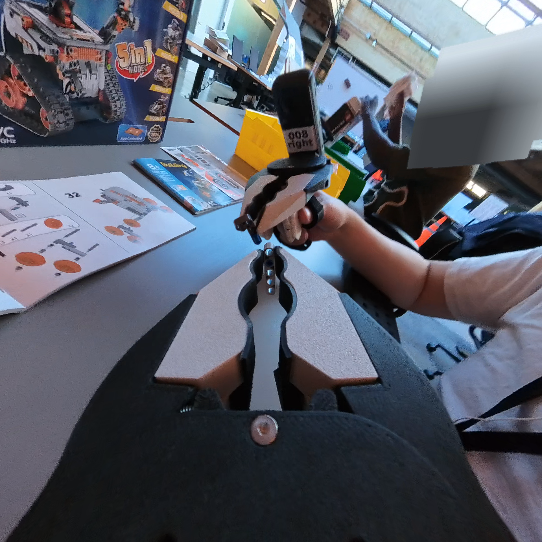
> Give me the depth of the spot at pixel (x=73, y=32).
22.2 centimetres.
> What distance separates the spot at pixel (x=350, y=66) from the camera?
305.3 centimetres.
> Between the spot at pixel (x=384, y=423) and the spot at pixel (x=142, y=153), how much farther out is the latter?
30.7 centimetres.
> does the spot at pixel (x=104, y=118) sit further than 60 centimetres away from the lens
No.
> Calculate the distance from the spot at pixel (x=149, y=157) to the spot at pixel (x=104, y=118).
7.2 centimetres.
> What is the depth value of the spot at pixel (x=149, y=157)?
36.6 centimetres.
